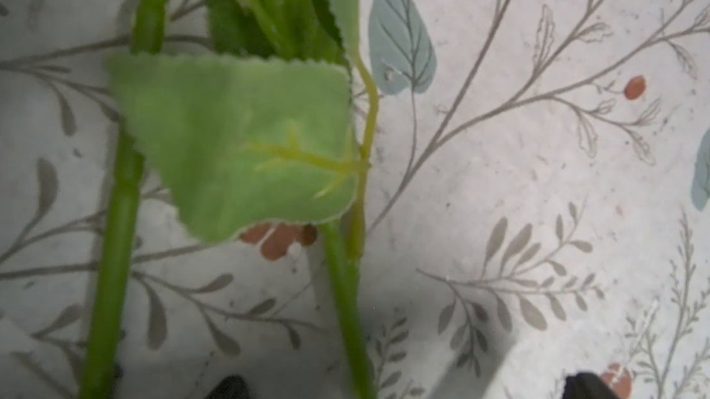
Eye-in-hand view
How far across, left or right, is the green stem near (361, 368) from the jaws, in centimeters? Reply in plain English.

Centering the tool tip on the green stem near (361, 368) calls for a sideways translation of 1.0 centimetres to the left.

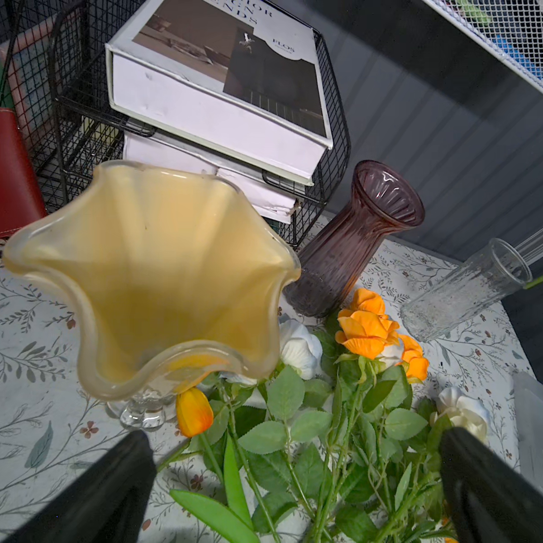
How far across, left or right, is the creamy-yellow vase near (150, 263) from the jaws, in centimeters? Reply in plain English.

Centering the tool tip on the creamy-yellow vase calls for a sideways translation of 11.0 centimetres to the left.

